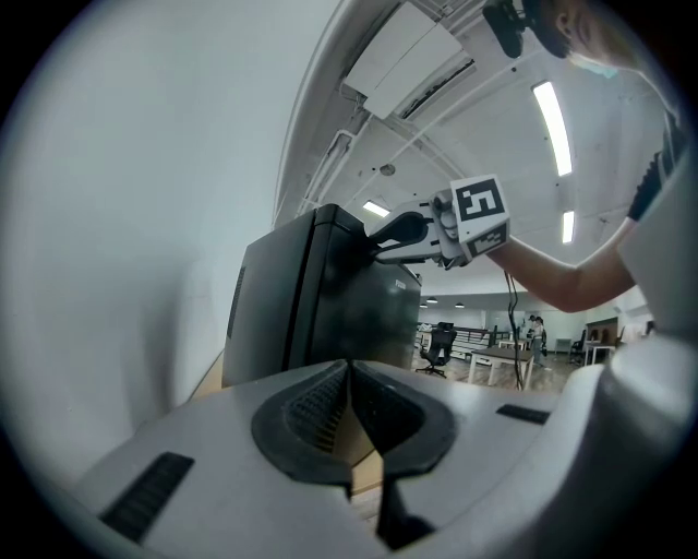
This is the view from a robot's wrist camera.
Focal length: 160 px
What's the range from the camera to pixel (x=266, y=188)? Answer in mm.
~1093 mm

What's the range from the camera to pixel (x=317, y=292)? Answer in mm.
~192 mm

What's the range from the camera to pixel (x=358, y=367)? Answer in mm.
~97 mm

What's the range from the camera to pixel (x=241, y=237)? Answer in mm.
~846 mm

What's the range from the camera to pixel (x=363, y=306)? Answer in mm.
~250 mm

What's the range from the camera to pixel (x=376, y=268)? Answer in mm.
~274 mm

